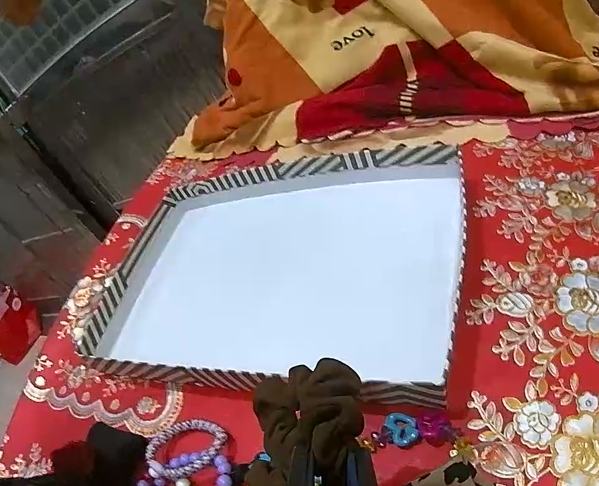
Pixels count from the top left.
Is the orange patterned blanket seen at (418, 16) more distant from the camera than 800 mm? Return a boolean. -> false
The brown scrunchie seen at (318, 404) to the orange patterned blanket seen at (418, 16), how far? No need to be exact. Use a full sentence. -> The estimated distance from the orange patterned blanket seen at (418, 16) to the brown scrunchie seen at (318, 404) is 478 mm.
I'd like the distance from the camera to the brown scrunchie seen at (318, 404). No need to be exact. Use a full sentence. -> The brown scrunchie seen at (318, 404) is at a depth of 133 mm.
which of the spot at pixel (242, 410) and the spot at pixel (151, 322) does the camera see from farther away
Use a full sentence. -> Of the spot at pixel (242, 410) and the spot at pixel (151, 322), the more remote from the camera is the spot at pixel (151, 322).
